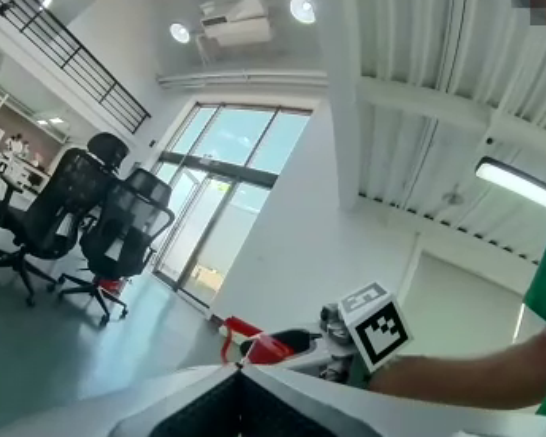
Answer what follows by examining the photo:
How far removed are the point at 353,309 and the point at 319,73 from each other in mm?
4884

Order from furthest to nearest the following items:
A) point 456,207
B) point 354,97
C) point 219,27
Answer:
point 219,27 → point 456,207 → point 354,97

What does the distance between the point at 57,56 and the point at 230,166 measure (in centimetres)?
470.3

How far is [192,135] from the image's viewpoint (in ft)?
18.786

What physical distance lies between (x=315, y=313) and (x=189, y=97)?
6084mm

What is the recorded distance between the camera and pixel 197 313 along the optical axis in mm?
3347

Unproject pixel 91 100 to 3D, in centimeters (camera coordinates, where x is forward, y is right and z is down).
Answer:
(451.1, -417.8, -292.4)

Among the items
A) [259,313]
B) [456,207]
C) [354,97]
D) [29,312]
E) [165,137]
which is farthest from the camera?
[165,137]

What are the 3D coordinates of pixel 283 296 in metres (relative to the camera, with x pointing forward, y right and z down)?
(3.255, 0.158, 1.085)

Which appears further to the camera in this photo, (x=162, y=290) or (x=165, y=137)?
(x=165, y=137)

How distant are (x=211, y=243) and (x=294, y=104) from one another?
10.860 feet

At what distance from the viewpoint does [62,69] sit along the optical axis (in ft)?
12.198

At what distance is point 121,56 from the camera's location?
4.854 meters

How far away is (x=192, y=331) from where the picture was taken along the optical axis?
247.4 cm

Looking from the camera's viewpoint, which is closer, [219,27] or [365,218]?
[365,218]

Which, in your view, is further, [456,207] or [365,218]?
[365,218]

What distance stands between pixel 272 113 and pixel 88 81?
14.640 ft

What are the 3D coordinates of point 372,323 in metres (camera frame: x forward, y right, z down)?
(0.238, 0.109, 0.110)

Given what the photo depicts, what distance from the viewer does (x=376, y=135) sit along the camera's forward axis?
229.8 cm

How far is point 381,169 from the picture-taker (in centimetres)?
271.6

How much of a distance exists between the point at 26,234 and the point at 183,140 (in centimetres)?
531.4

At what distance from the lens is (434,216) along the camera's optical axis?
296.4 cm

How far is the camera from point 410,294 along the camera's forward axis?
9.685 ft
